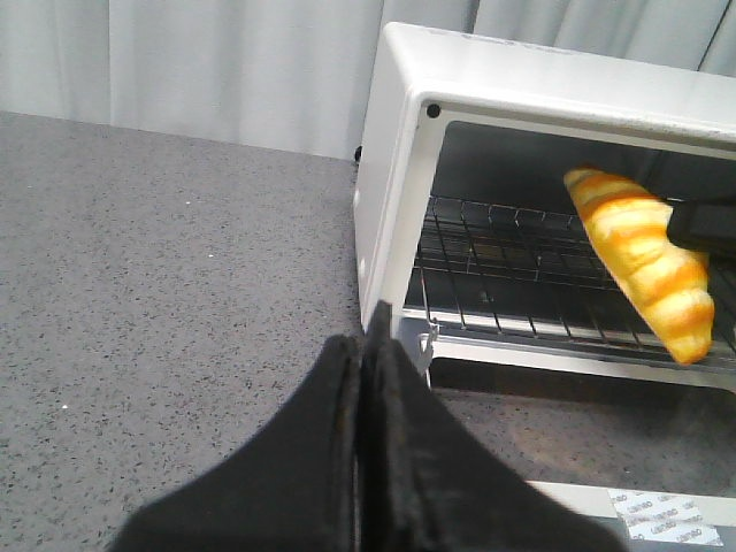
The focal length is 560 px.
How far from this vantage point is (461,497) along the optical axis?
0.063 m

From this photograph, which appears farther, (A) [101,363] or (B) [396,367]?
(A) [101,363]

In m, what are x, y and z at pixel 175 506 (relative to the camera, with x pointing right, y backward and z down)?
(-0.020, -0.059, 0.027)

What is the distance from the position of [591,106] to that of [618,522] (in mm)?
222

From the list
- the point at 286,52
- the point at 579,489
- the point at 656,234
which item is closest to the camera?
the point at 579,489

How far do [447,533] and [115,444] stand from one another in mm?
314

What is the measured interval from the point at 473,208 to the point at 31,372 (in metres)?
0.401

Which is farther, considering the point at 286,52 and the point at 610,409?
the point at 286,52

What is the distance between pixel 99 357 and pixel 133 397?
4.5 cm

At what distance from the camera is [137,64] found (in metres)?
0.672

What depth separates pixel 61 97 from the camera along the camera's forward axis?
0.688 meters

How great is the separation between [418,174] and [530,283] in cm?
21.0

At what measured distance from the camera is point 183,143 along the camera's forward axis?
70.1 cm

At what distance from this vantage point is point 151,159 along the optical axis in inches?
25.45

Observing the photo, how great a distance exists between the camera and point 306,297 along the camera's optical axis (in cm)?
46.9

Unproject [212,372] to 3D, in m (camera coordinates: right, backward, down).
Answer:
(-0.105, -0.379, 0.081)

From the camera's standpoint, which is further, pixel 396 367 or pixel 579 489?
pixel 579 489

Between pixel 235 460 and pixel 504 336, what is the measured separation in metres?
0.347

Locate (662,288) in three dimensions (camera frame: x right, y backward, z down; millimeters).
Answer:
(170, -328, 22)

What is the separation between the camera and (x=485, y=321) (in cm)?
40.5

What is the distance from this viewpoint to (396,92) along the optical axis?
0.358 meters

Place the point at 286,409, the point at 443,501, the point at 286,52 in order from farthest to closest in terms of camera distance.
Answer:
1. the point at 286,52
2. the point at 286,409
3. the point at 443,501

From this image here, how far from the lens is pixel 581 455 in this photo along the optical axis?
0.365m
